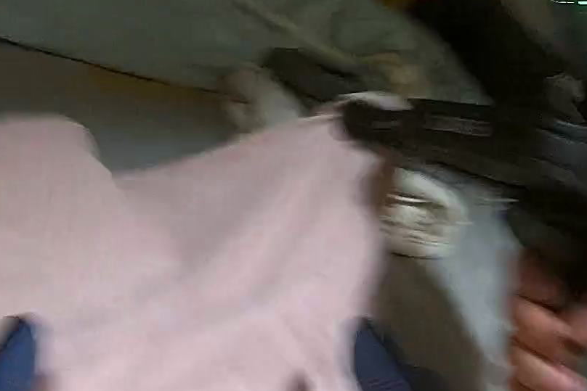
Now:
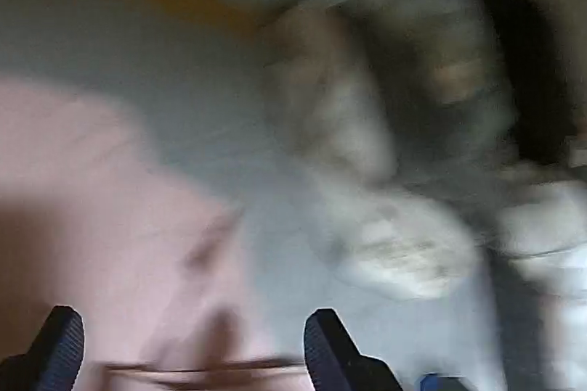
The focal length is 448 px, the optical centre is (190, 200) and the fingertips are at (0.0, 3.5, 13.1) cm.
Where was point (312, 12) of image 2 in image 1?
[249, 68]
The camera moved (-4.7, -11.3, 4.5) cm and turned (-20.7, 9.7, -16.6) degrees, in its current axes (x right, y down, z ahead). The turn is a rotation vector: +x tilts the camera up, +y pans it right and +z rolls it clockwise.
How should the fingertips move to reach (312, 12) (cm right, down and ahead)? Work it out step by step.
Match in image 1: (249, 68)
Lens distortion: too large to triangulate
Depth by eye ≈ 27.2 cm
Right of the camera ≈ 8.1 cm
Down from the camera ≈ -12.5 cm
From the fingertips = (right, down, depth) − fingertips = (8.1, -12.5, 27.2) − (0.0, 3.5, 13.1) = (8.1, -16.0, 14.1) cm
If I closed now, would that point be between the fingertips? no
